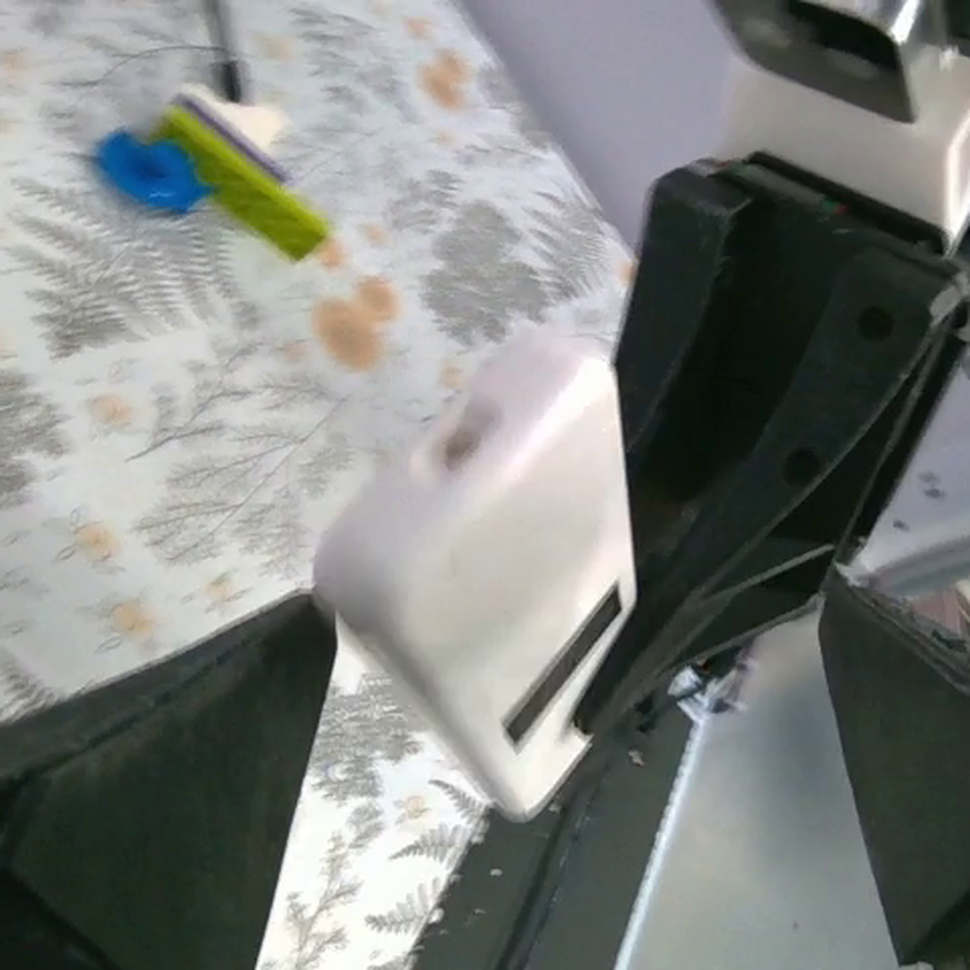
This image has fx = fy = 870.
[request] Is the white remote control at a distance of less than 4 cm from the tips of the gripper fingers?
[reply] yep
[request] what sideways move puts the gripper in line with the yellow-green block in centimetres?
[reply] 17.8 cm to the left
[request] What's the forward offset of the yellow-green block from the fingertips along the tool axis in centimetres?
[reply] 33.3 cm
